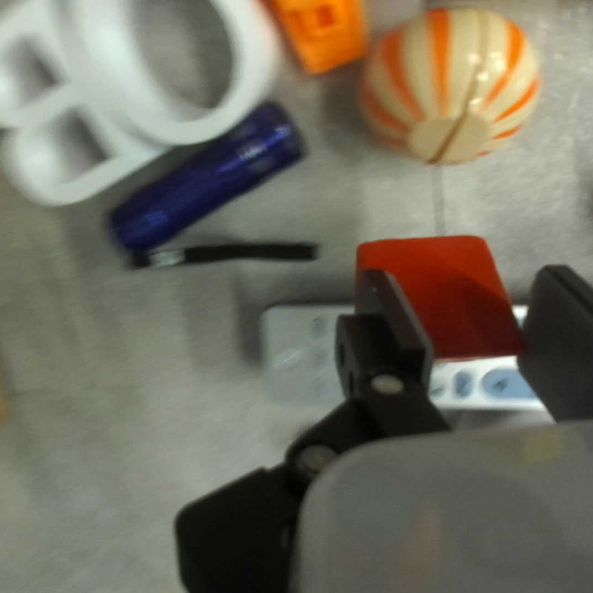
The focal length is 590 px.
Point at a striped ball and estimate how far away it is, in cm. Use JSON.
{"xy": [448, 83], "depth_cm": 16.4}
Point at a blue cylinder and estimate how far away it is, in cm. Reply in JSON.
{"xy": [206, 182], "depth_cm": 21.5}
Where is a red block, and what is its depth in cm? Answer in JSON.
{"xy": [436, 287], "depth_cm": 16.6}
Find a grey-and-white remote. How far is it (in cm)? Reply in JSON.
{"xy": [305, 352], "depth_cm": 23.4}
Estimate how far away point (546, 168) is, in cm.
21.5
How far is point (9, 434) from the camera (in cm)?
31.8
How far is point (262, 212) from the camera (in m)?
0.240
